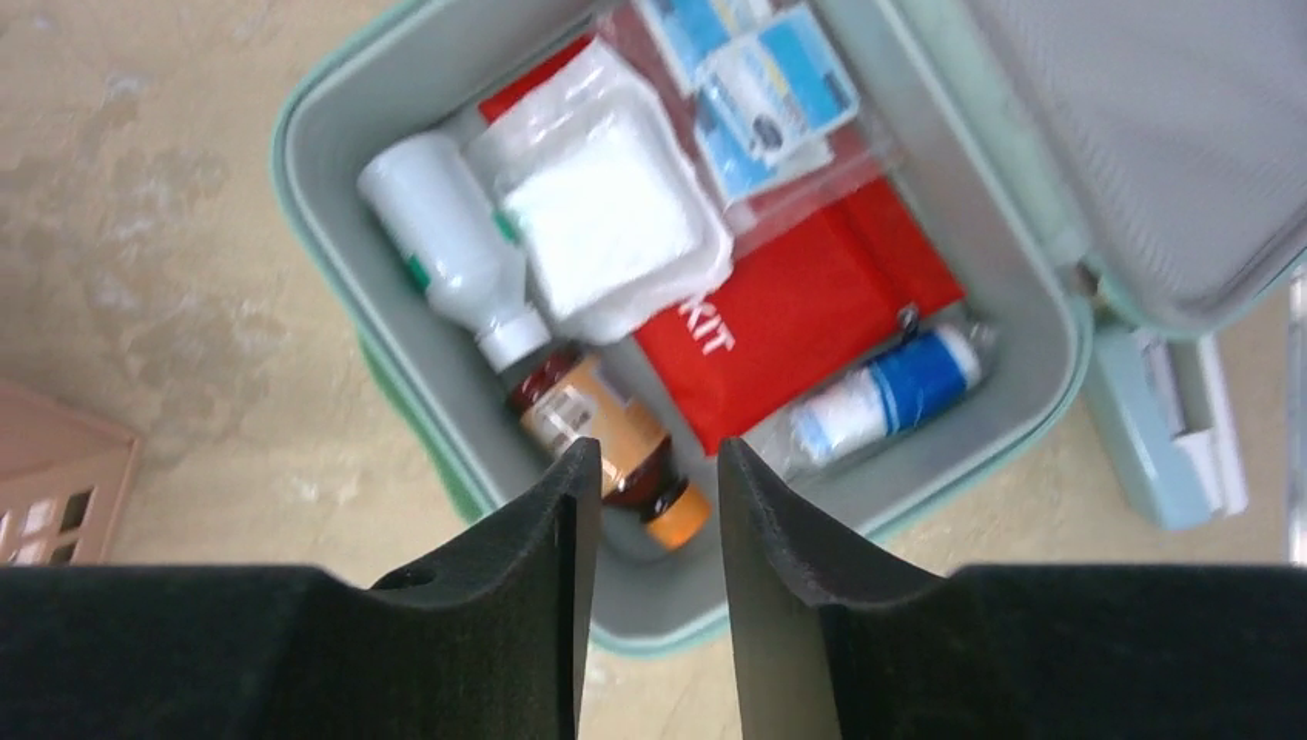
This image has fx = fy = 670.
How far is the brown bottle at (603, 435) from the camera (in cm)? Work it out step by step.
Actual size ≈ 10.8 cm
Edge pixels: (524, 358), (700, 529)
Apparent size = √((700 − 524)² + (529 − 358)²) = 245 px
Distance = focal length × actual size ÷ apparent size = 670 × 10.8 ÷ 245 = 29.5 cm
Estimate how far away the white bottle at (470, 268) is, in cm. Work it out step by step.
Actual size ≈ 9.9 cm
Edge pixels: (394, 146), (525, 355)
Apparent size = √((525 − 394)² + (355 − 146)²) = 247 px
Distance = focal length × actual size ÷ apparent size = 670 × 9.9 ÷ 247 = 26.9 cm
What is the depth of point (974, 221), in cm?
25.7
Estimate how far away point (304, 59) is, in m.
0.317
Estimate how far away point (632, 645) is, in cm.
25.6
